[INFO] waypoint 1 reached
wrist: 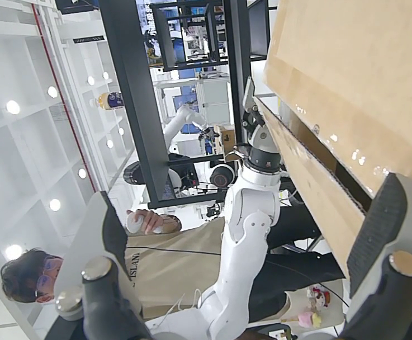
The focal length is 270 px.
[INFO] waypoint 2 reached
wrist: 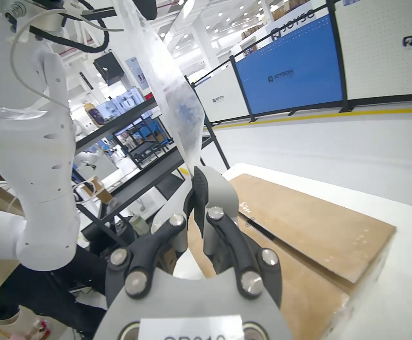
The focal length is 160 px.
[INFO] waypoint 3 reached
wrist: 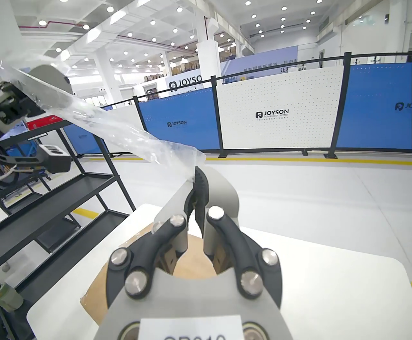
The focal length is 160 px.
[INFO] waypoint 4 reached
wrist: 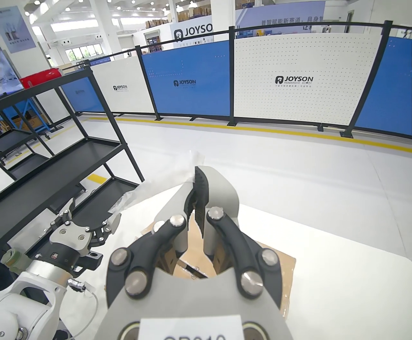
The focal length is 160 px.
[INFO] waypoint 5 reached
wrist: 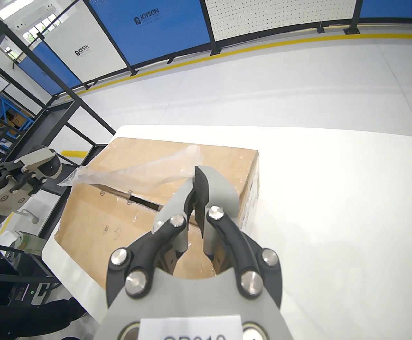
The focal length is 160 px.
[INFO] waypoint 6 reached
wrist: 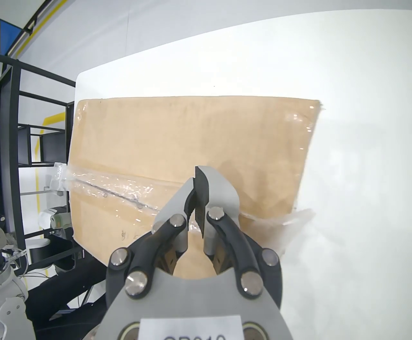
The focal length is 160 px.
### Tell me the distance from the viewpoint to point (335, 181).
around 23.4 centimetres

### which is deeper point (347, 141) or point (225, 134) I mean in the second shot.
point (225, 134)

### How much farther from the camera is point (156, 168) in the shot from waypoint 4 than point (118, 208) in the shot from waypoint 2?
99.4 centimetres

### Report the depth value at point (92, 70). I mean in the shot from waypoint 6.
around 48.1 centimetres

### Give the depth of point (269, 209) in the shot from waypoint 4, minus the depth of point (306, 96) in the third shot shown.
-58.1 centimetres

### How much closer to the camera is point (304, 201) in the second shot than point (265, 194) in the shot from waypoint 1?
21.6 centimetres

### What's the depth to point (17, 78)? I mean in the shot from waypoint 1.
around 497.6 centimetres

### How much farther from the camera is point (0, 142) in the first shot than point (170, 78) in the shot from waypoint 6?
427.6 centimetres

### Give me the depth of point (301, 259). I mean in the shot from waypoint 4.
around 43.3 centimetres

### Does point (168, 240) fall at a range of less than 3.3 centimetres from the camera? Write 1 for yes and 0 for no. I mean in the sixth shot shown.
0

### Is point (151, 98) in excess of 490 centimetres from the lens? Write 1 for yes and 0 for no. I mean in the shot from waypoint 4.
0

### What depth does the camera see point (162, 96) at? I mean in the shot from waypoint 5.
around 173.1 centimetres

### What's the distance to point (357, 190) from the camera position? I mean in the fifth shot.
around 28.4 centimetres

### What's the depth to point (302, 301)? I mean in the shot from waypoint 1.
around 102.0 centimetres

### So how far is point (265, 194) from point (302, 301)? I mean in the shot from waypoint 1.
around 75.2 centimetres

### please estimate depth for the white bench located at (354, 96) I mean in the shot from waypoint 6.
around 21.5 centimetres

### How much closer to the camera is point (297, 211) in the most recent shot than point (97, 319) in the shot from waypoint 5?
6.4 centimetres

